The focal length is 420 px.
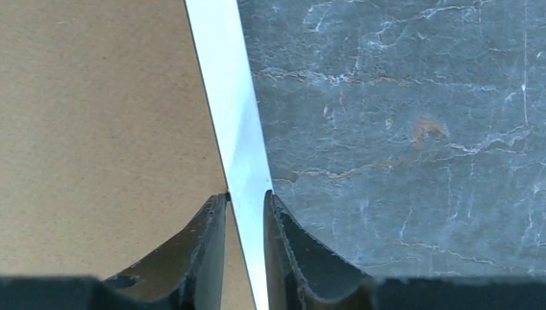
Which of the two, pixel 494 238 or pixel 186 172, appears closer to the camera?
pixel 186 172

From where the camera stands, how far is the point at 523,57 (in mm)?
210

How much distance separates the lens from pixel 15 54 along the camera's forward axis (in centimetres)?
14.6

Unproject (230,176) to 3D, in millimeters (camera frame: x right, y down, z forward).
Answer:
(-18, 9, 175)

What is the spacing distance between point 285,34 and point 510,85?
119 millimetres

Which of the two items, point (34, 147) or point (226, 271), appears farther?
point (226, 271)

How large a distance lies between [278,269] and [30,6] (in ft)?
0.42

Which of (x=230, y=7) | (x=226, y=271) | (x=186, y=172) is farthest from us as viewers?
(x=226, y=271)

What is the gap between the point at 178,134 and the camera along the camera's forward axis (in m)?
0.17

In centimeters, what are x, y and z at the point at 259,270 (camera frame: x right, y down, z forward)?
(-0.7, 5.4, 19.6)

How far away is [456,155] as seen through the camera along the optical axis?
219 mm

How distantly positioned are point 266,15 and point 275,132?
0.05 metres

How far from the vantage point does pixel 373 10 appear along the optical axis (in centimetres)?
18.6

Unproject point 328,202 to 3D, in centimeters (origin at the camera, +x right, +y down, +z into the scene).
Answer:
(2.7, 2.4, 21.0)

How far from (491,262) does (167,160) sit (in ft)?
0.64

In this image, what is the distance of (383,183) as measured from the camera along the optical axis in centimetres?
21.4

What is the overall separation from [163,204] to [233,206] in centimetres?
3.0

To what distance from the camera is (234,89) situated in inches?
6.38

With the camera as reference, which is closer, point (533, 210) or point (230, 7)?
point (230, 7)

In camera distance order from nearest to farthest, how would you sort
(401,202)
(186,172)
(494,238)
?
(186,172), (401,202), (494,238)

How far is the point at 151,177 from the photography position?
17.5 centimetres

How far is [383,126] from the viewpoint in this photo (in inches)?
8.04

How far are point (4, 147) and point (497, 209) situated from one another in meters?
0.24
